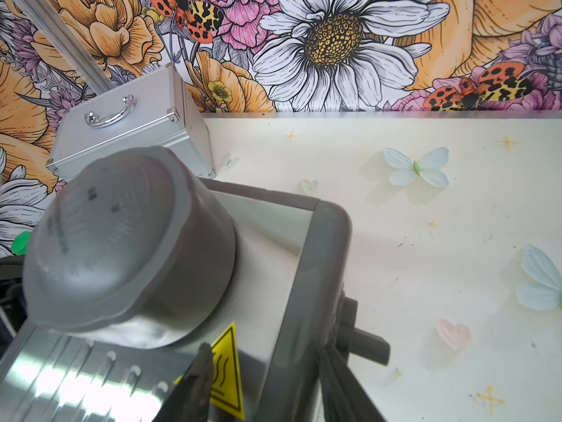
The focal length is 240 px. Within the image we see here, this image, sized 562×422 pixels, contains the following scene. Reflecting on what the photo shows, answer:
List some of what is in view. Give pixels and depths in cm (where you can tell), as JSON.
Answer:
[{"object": "yellow warning sticker", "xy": [228, 364], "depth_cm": 9.1}, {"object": "silver case", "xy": [129, 123], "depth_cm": 39.3}, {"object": "grey domed knob", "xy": [126, 248]}]

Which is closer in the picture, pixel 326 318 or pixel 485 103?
pixel 326 318

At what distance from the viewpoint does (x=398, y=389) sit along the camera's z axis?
0.298 meters

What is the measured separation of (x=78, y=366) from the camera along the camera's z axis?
0.348 ft

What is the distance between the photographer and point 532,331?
1.003 ft

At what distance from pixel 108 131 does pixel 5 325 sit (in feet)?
1.099

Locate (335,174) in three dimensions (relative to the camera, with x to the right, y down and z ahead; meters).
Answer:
(0.104, -0.064, 0.466)

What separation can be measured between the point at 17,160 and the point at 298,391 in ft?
2.389

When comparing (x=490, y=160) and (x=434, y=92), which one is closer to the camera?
(x=490, y=160)

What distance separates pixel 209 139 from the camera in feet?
1.843

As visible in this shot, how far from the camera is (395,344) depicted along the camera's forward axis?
1.055 feet

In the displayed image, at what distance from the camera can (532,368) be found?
28.9cm

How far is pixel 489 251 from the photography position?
0.360 m

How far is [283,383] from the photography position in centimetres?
8.9

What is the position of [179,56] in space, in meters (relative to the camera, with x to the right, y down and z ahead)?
(-0.235, -0.330, 0.544)

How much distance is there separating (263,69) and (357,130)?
240 millimetres

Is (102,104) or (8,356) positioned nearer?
(8,356)

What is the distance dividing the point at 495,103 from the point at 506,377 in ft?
1.457
